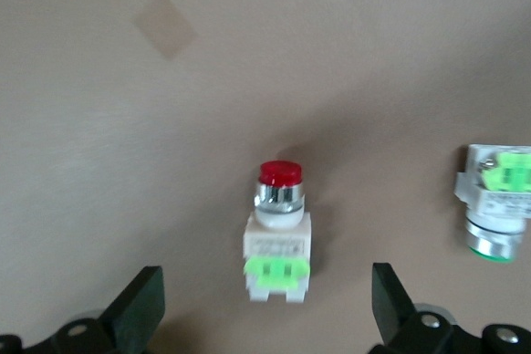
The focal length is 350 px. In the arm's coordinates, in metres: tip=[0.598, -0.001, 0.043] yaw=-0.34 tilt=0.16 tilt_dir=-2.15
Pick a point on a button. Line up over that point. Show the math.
Button: pixel (279, 230)
Going straight down, the gripper lands at: (275, 240)
Gap right in the picture ≈ 0.003 m
Gap up in the picture ≈ 0.004 m
Picture right, in the arm's axes = (cos(yaw), sin(yaw)) = (cos(-0.34), sin(-0.34)) = (0.943, -0.333)
Picture up, in the arm's axes = (-sin(yaw), cos(yaw)) = (0.333, 0.943)
Move = gap right * picture right + gap up * picture up = 0.003 * (0.943, -0.333) + 0.004 * (0.333, 0.943) = (0.004, 0.003) m
New position = tip + move = (0.598, -0.001) + (0.004, 0.003) = (0.602, 0.002) m
Distance to move = sqrt(0.004^2 + 0.003^2) = 0.005 m
Lined up before moving (within 0.02 m)? 0.005 < 0.02, so yes
